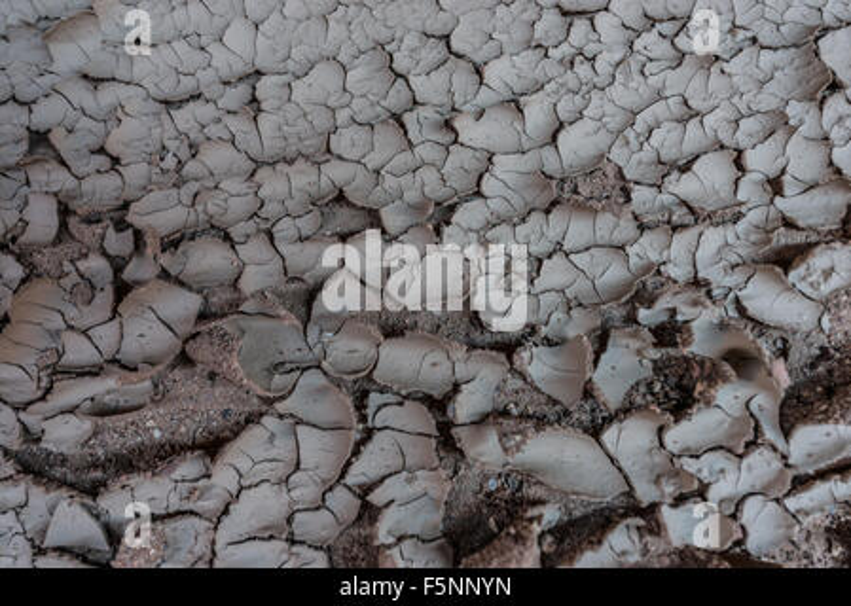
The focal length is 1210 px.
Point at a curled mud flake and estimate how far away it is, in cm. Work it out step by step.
Pixel: (569, 464)
Opposite edges: (522, 447), (626, 485)
Size in the image = √((626 - 522)² + (485 - 447)²) = 111 px
Physical size ≈ 7.0 cm
Depth = focal length × physical size / size in the image = 1210 × 7.0 / 111 = 76.3 cm
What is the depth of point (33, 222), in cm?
78.8
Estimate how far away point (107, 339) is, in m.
0.772
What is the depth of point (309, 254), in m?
0.796
